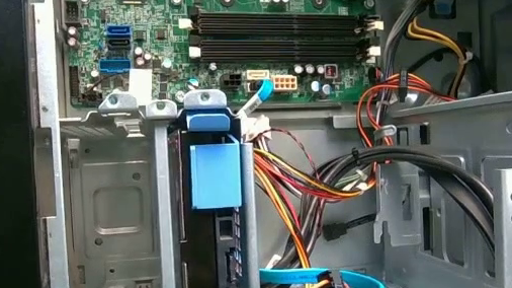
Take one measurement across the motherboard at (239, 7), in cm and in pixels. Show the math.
Real span ≈ 24.0 cm
Endpoints: (63, 9), (374, 6)
Span in pixels = √((374 - 63)² + (9 - 6)²) = 311 px
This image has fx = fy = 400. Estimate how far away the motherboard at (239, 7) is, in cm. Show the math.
Depth = focal length · real span / span in pixels = 400 · 24.0 / 311 = 30.9 cm
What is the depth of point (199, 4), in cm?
30.0
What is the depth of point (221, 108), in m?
0.16
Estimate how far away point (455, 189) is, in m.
0.23
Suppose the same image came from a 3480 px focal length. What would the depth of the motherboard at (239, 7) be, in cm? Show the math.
Depth = focal length · real span / span in pixels = 3480 · 24.0 / 311 = 268.6 cm
